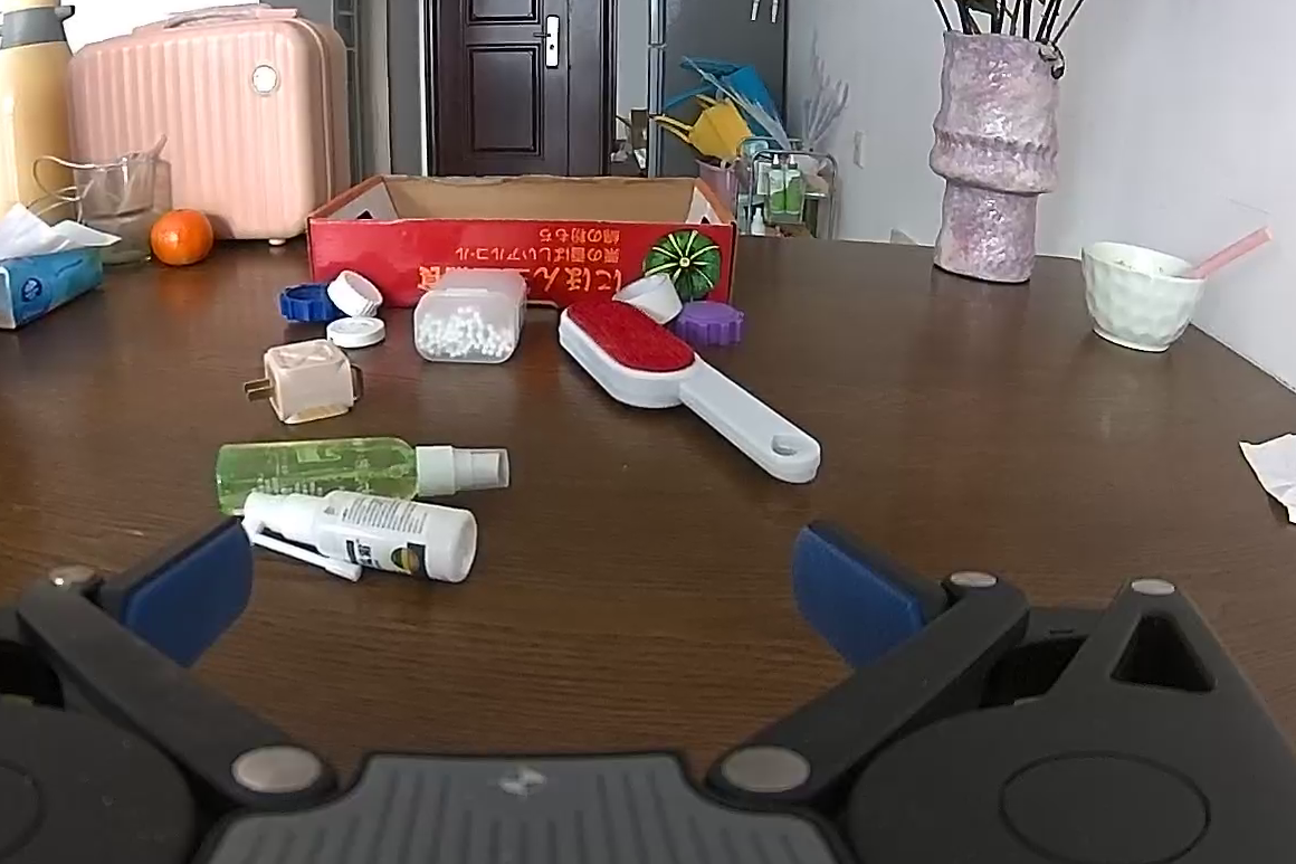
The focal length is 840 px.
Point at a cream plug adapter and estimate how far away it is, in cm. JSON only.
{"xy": [306, 381], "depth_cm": 44.7}
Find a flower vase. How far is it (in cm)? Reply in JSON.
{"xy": [993, 155], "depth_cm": 68.7}
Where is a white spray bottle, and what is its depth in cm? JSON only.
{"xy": [368, 532], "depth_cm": 31.0}
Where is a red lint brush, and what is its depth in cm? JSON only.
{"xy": [680, 385], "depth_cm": 45.4}
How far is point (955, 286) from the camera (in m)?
0.711
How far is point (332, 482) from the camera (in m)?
0.347
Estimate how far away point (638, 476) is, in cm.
39.6
